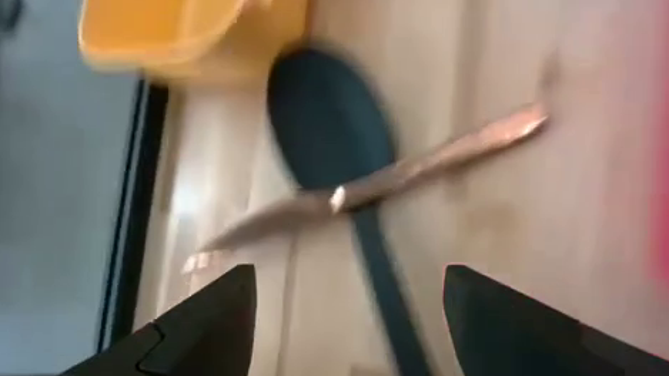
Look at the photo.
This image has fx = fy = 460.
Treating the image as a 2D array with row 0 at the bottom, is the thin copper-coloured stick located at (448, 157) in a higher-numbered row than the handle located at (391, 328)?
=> Yes
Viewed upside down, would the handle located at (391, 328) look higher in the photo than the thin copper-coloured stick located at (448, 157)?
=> Yes
